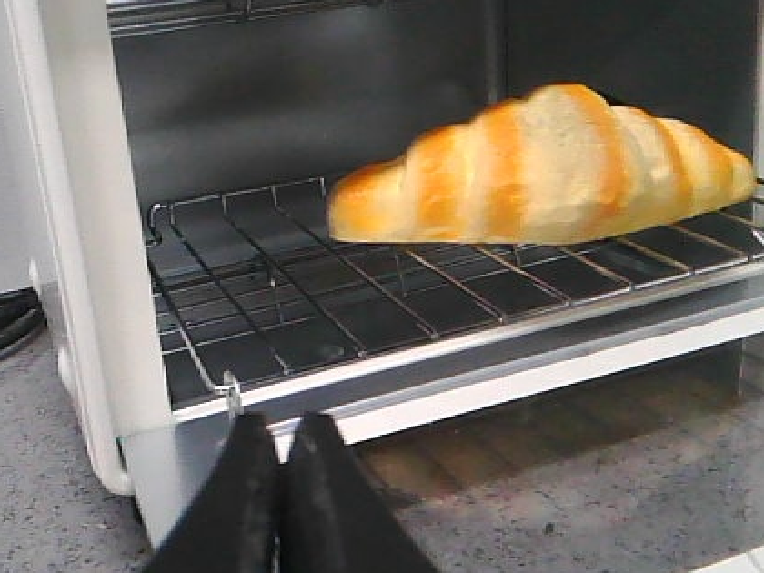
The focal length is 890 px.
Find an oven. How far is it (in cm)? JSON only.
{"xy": [610, 428], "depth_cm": 33.5}
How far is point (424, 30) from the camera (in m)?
0.566
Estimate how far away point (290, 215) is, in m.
0.537
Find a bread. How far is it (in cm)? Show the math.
Pixel: (553, 168)
Opposite edges: (382, 163), (748, 163)
Size in pixels = 748 - 382 = 366 px
Real size ~ 13.4 cm
Distance from the camera = focal length * real size / size in pixels = 890 * 13.4 / 366 = 32.6 cm
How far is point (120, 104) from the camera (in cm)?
26.8
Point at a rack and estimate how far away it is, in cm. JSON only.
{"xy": [221, 255], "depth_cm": 52.6}
